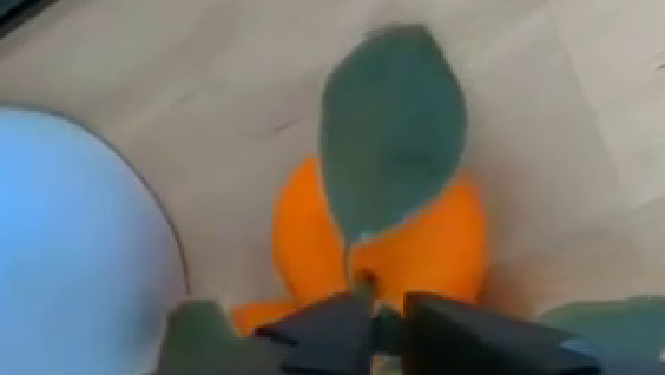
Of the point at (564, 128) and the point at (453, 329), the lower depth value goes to the point at (453, 329).
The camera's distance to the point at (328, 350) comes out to 7.4 centimeters.
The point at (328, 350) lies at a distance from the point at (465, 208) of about 7.0 centimeters.
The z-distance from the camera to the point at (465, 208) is 13.9 centimeters.
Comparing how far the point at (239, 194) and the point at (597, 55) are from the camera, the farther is the point at (239, 194).
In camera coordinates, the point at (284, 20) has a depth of 15.7 centimeters.
